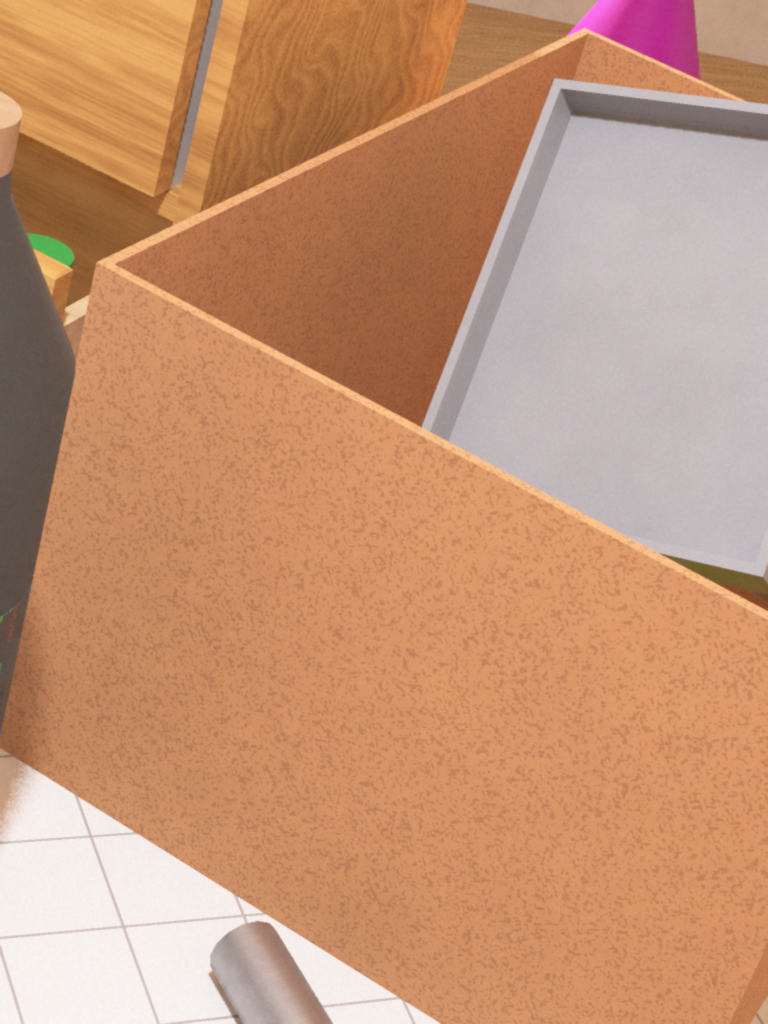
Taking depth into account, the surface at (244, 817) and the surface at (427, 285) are 12.5in apart.
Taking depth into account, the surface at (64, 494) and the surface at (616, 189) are 9.3in apart.
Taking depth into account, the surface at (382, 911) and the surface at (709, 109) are 12.5in apart.
